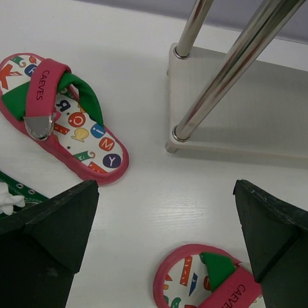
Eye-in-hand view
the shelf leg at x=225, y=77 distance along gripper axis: 13.7 centimeters
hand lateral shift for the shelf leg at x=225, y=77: 5.6 centimeters right
